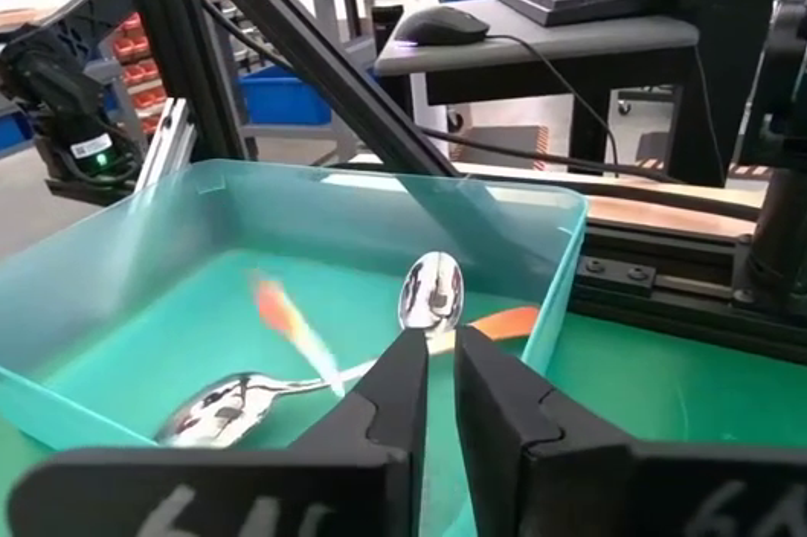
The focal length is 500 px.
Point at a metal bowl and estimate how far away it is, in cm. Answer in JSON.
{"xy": [430, 287], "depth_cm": 24.5}
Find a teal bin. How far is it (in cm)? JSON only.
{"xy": [61, 293], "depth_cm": 26.6}
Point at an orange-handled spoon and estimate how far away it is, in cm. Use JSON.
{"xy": [293, 331], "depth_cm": 27.3}
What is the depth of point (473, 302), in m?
0.268
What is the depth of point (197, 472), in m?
0.035
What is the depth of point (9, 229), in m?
2.214
